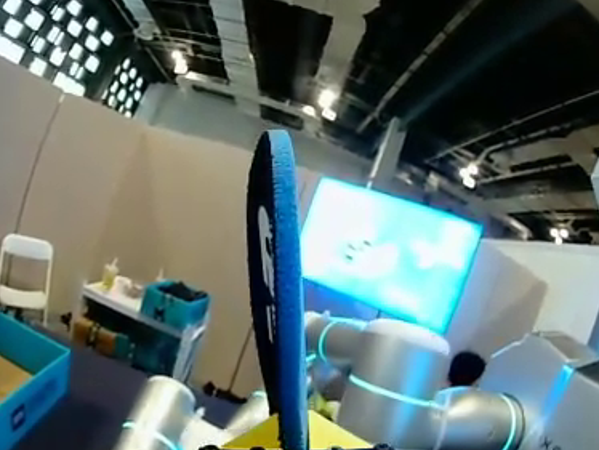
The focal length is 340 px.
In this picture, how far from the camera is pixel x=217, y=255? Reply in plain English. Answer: Roughly 2.43 meters.
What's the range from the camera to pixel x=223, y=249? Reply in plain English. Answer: It's roughly 2.43 meters from the lens.
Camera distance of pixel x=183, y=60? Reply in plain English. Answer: About 7.45 meters from the camera.
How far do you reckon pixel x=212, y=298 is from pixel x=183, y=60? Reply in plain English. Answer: Around 7.29 meters, point to point.
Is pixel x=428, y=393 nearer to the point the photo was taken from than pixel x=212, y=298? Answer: Yes
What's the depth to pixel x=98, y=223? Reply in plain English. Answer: I'd say 2.47 meters.
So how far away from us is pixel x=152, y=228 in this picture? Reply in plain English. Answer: Somewhere near 2.51 meters.
